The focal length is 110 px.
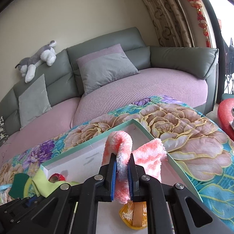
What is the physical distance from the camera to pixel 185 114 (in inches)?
9.88

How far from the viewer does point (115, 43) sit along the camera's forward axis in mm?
900

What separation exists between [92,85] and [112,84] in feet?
0.457

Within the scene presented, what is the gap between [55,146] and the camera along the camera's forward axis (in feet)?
1.113

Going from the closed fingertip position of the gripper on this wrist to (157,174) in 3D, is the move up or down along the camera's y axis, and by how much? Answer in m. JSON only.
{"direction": "down", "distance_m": 0.019}

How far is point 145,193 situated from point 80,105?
2.003 ft

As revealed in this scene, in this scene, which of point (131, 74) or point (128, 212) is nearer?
point (128, 212)

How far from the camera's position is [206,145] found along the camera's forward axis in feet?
0.496

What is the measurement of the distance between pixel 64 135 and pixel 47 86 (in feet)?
2.561

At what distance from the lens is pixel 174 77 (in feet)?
1.748

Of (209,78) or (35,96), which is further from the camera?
(35,96)

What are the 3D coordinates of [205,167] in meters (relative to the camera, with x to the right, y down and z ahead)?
(0.142, 0.077, 0.120)

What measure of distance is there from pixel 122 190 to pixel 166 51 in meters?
1.017

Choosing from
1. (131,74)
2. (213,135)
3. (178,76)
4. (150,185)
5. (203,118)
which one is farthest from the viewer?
(131,74)

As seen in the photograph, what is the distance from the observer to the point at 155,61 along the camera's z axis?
87.0cm

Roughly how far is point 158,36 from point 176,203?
66.39 inches

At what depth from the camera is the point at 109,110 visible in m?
0.455

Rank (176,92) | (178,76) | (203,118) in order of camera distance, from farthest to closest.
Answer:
(178,76), (176,92), (203,118)

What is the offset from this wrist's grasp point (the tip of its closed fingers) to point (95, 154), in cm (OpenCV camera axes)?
(-5.7, 4.0, 12.4)

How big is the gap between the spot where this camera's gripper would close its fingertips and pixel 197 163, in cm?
13.0

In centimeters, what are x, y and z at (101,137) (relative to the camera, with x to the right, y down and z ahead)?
(-3.8, 4.9, 26.2)

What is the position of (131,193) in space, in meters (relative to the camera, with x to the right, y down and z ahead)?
(0.009, 0.051, 0.061)

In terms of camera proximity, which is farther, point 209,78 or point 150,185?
point 209,78

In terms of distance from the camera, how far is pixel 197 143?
164 millimetres

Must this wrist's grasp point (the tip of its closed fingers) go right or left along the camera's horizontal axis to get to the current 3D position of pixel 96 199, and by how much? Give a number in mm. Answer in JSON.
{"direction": "left", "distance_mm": 19}

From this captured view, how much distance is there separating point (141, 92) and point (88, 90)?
1.325 feet

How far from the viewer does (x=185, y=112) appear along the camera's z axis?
258 millimetres
